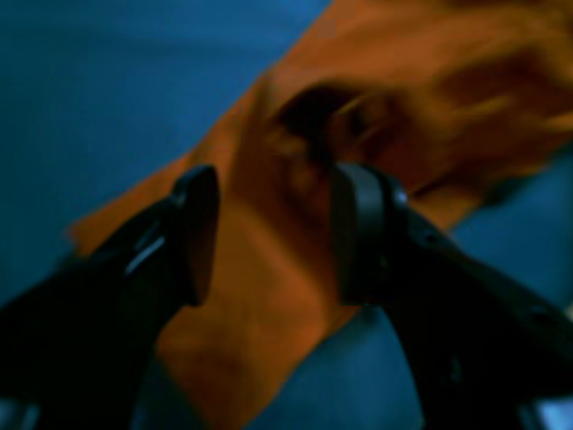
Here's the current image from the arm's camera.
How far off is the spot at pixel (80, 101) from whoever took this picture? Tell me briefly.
Close to 21.5 centimetres.
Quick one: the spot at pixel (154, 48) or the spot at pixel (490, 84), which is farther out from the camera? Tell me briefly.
That would be the spot at pixel (154, 48).
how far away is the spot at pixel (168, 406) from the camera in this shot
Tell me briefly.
Somewhere near 19.4 centimetres.
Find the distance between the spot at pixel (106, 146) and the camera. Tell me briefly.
Close to 21.1 centimetres.
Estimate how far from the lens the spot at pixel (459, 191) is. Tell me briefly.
Around 21.1 centimetres.
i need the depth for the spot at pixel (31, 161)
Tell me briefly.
Approximately 20.8 centimetres.
